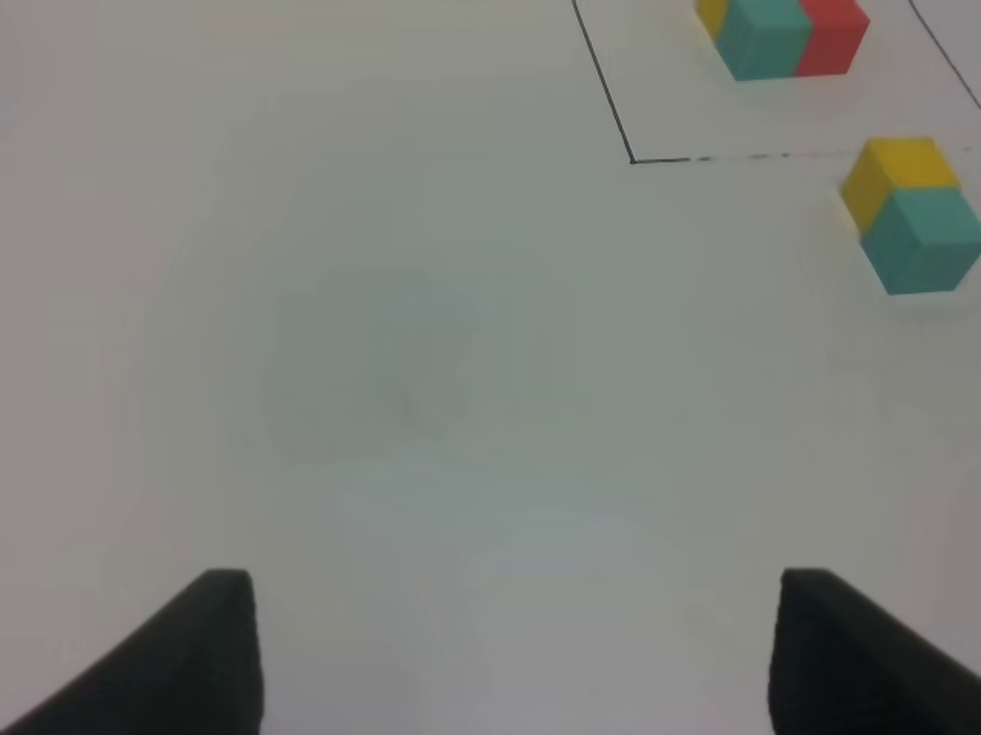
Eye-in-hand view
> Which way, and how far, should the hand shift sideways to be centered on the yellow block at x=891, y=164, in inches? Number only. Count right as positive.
8.0
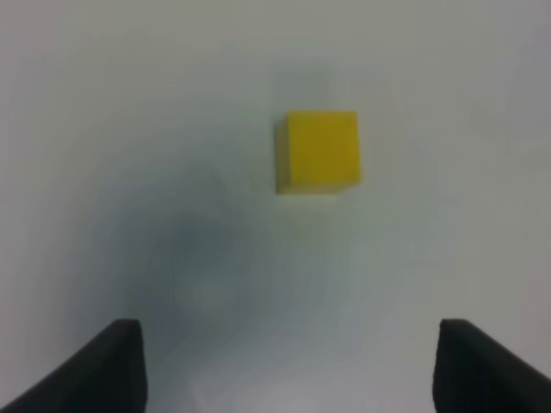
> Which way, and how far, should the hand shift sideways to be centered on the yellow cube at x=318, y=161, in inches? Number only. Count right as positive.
0.7
